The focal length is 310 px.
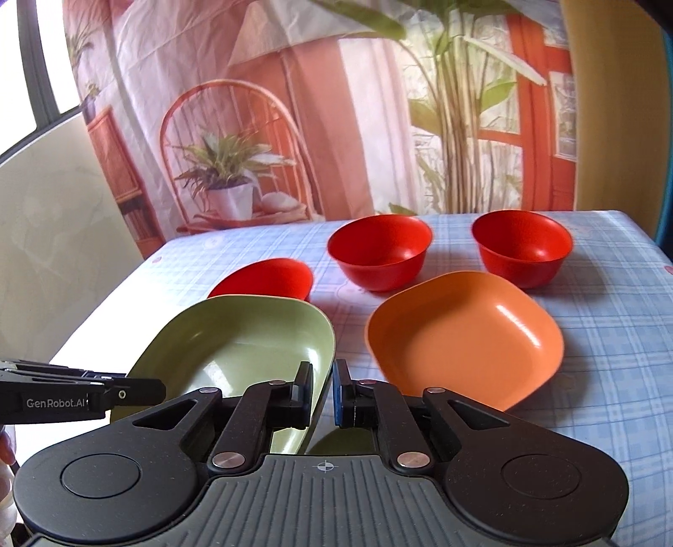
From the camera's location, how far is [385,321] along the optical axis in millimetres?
279

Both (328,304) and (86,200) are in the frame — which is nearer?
(328,304)

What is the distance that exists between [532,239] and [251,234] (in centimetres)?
46.9

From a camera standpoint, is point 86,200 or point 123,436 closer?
point 123,436

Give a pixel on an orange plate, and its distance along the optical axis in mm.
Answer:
(463, 337), 260 mm

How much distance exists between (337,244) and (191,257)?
334 millimetres

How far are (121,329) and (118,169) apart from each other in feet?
2.127

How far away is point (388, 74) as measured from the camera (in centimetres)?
42.8

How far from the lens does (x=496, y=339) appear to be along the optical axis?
24.5cm

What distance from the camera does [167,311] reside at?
0.441 metres

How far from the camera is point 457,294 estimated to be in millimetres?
287

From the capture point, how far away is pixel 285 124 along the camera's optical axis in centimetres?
55.2

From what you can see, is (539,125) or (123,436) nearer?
(123,436)

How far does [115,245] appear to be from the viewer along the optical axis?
39.54 inches

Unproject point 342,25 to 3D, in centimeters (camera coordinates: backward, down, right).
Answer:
(-38.8, -45.2, 2.8)

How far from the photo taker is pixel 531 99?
1.164 ft

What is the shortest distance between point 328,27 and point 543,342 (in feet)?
1.822

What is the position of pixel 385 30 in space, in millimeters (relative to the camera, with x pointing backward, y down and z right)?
(-374, -430, 97)
